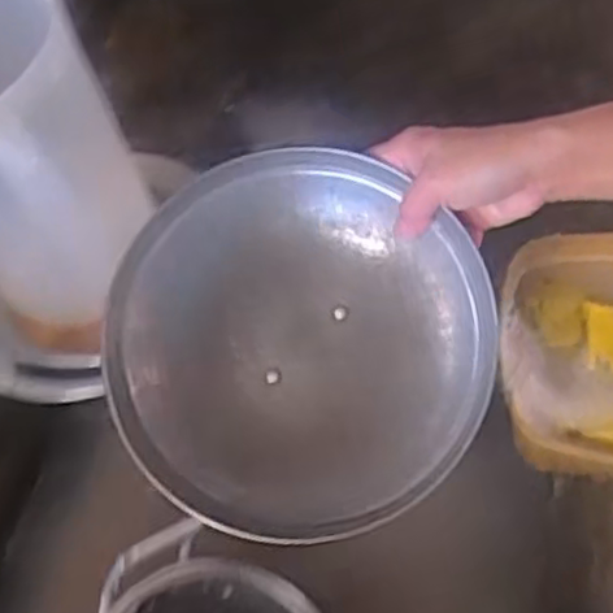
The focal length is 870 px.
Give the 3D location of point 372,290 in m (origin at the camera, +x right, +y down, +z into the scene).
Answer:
(0.040, -0.010, 0.525)

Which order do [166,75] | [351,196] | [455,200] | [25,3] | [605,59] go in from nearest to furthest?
[455,200] < [351,196] < [25,3] < [605,59] < [166,75]

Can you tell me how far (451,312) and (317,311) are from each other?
8.0cm

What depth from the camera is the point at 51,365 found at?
69.1 cm

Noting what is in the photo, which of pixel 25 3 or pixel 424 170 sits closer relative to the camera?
pixel 424 170

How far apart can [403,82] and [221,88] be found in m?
0.18

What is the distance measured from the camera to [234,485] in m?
0.49

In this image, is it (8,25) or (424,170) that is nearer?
(424,170)

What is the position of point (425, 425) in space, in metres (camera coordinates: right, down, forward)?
(0.067, 0.066, 0.493)

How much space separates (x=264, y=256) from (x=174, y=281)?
0.05 meters

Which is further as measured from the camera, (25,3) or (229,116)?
(229,116)

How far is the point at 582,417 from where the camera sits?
56.2 cm

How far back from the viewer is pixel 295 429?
0.51 meters

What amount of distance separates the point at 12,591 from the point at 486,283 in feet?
1.58

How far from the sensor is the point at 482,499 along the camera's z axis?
0.67 metres

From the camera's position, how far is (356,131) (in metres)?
0.83

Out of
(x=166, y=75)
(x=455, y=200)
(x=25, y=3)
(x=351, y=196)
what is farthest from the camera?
(x=166, y=75)

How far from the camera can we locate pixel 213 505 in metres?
0.47

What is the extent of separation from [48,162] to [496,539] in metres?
0.42

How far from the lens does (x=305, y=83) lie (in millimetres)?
861

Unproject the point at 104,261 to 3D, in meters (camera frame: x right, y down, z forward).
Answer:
(-0.143, -0.034, 0.641)

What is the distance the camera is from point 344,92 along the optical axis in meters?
0.85

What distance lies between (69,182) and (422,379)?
250 millimetres
